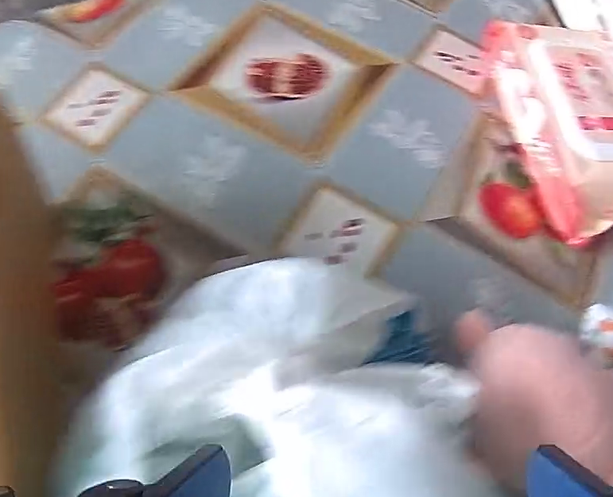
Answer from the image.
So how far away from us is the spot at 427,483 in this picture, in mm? Approximately 191 mm.
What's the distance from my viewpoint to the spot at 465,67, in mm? Roughly 460 mm from the viewpoint.
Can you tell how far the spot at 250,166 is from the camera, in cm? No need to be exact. Depth: 39 cm.
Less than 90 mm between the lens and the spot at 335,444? No.
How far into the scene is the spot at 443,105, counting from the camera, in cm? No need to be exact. Maybe 44 cm.
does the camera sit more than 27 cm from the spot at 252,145 Yes.
